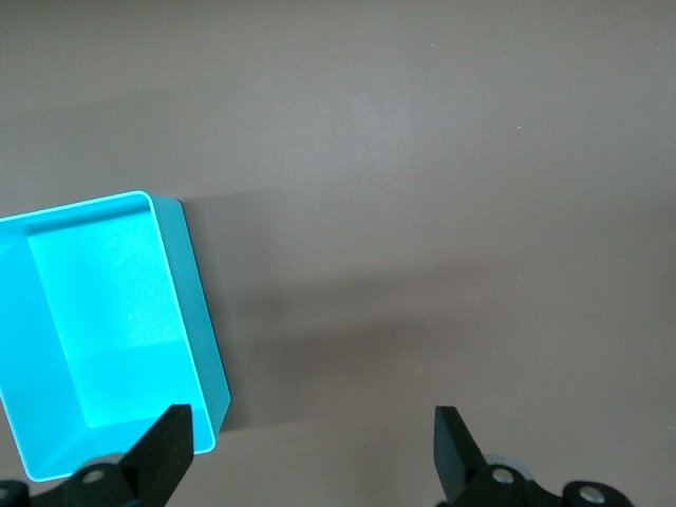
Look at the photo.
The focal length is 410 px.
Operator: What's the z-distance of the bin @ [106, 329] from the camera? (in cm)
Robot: roughly 58 centimetres
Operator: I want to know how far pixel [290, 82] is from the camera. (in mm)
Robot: roughly 526 millimetres
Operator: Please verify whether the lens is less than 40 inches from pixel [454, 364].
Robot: yep
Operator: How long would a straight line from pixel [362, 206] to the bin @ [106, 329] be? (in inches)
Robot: roughly 16 inches
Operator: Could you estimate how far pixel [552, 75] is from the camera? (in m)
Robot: roughly 0.52 metres
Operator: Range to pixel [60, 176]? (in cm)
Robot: roughly 55 centimetres
